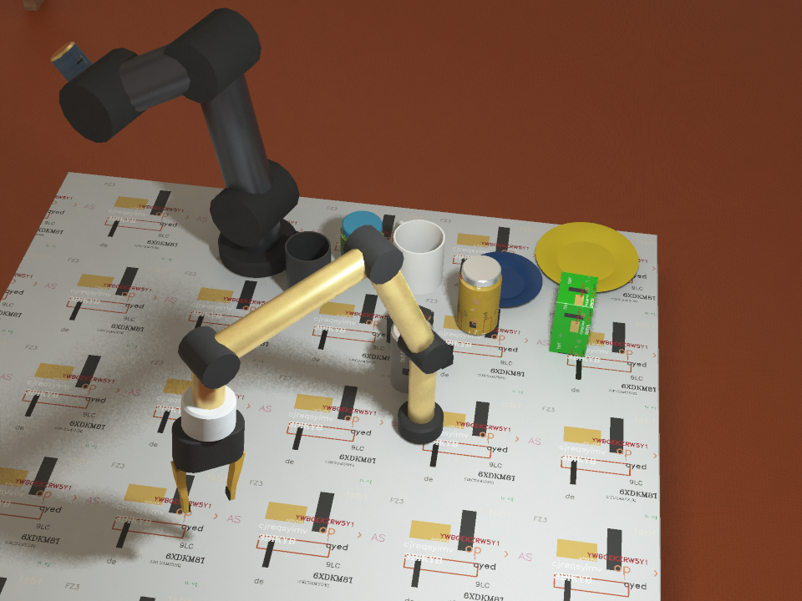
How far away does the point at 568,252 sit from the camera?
2244 mm

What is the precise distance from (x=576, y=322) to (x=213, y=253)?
669 millimetres

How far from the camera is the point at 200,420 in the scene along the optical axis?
1567mm

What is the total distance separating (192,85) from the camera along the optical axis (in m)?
1.954

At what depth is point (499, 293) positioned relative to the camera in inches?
80.62

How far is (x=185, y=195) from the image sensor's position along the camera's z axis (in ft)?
7.679

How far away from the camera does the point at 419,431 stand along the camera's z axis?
6.254 ft

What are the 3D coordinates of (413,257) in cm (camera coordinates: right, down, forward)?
(2.1, -7.3, 210.4)

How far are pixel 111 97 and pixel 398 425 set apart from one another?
67.7cm

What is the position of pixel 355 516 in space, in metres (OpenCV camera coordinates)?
(-0.067, 0.319, 1.832)

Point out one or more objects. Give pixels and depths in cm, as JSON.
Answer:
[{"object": "plate", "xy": [587, 254], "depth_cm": 224.2}, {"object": "box", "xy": [573, 314], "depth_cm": 200.3}]

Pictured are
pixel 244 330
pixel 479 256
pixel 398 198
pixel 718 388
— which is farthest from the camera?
pixel 398 198

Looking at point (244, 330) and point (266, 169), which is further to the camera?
point (266, 169)

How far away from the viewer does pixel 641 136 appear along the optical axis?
3817mm

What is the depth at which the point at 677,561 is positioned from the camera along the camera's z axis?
2730 mm

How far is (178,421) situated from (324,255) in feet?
1.778

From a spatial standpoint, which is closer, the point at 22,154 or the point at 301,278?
the point at 301,278

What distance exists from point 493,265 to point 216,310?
0.482 metres
